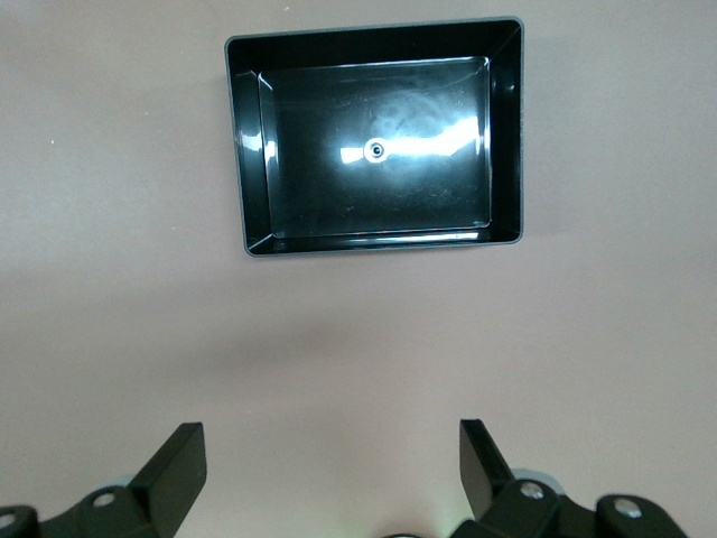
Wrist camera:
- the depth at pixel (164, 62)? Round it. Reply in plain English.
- About 56 cm from the camera.
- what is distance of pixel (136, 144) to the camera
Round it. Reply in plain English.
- 58 cm.
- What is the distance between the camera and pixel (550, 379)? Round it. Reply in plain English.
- That's 62 cm.
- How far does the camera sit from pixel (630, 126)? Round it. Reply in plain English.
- Roughly 56 cm.
